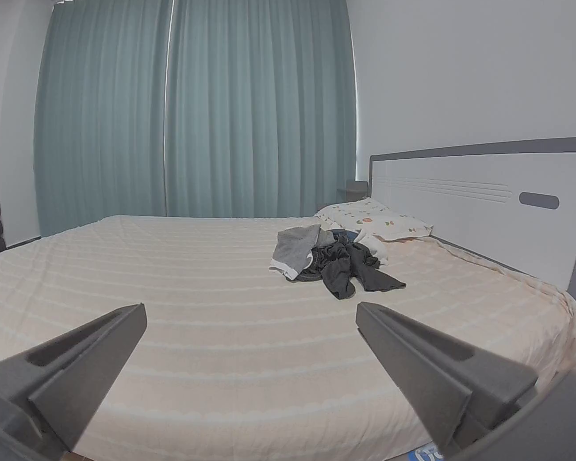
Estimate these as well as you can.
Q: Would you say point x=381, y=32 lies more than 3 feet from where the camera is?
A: yes
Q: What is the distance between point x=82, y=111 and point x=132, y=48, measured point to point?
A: 2.6 feet
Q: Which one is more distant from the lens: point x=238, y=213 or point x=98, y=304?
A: point x=238, y=213
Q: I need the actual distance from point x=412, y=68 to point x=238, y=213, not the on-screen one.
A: 5.5 feet
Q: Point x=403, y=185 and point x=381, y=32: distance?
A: 3.7 feet
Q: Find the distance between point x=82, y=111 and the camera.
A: 4.8 feet
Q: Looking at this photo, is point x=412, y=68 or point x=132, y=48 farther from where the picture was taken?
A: point x=132, y=48
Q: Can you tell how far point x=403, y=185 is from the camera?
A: 4.3 feet
